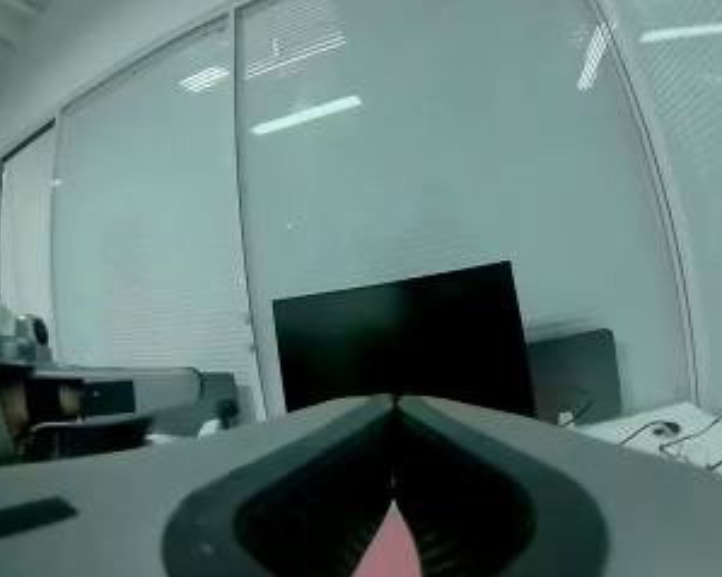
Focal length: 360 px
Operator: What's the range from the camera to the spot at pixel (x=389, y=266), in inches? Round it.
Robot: 41in
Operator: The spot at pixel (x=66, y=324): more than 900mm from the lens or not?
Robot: yes
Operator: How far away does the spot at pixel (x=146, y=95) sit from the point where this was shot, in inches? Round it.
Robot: 54in
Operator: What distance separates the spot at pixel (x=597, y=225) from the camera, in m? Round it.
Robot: 0.83m
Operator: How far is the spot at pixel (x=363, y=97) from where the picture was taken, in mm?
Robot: 1028mm
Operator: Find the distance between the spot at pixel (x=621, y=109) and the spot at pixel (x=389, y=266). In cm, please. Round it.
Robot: 80cm
